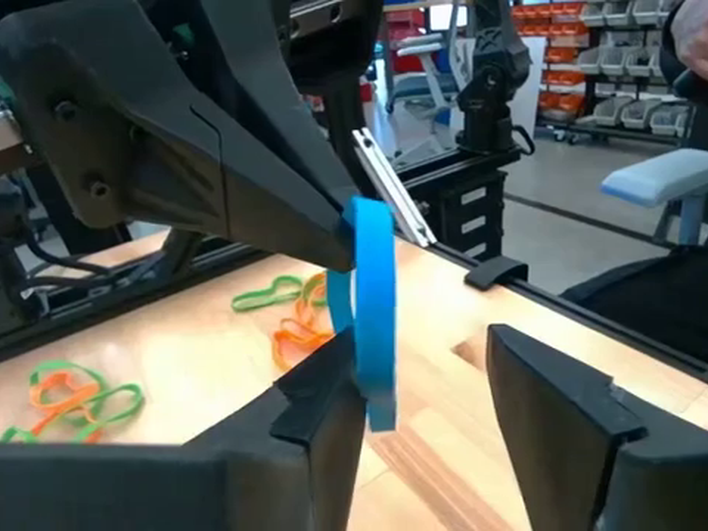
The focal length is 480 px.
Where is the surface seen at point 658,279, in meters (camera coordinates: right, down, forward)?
(0.418, 0.019, 0.623)

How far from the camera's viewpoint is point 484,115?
651 millimetres

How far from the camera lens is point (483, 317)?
1.219ft

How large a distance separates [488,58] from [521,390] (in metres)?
0.636

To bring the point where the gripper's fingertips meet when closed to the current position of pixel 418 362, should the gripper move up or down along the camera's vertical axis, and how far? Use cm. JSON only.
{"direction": "down", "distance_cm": 4.9}

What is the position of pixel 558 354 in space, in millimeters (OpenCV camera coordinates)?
(38, 16, 85)

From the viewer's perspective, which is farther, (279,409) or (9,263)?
(9,263)

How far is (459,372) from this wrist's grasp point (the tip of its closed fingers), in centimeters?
22.7

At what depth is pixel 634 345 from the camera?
1.041 ft

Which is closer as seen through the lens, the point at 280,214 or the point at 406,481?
the point at 280,214

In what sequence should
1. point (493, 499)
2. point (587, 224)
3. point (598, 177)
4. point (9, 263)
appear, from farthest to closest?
point (598, 177) > point (587, 224) > point (9, 263) > point (493, 499)

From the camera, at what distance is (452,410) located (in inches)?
11.51

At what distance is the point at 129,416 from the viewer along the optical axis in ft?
1.096

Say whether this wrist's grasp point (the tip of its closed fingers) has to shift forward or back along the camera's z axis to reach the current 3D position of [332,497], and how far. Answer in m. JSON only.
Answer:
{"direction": "back", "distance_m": 0.038}

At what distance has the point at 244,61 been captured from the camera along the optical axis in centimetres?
11.9

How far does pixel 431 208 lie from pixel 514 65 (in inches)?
8.63

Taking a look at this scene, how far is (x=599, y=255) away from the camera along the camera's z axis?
6.429 ft

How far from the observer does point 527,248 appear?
2101mm

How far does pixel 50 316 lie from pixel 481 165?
519 mm

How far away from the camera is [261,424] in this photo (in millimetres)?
63

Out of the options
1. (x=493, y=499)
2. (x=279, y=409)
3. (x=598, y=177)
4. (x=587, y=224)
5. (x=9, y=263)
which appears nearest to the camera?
(x=279, y=409)

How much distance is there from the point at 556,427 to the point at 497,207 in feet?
2.086

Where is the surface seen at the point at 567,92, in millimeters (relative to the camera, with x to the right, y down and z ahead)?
(1524, -1239, 3306)

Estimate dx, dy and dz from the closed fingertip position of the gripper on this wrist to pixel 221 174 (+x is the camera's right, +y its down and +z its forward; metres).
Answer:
(-0.047, -0.040, 0.001)

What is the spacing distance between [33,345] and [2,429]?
0.100 m

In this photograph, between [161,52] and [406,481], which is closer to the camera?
[161,52]

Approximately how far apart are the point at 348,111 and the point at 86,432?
0.376m
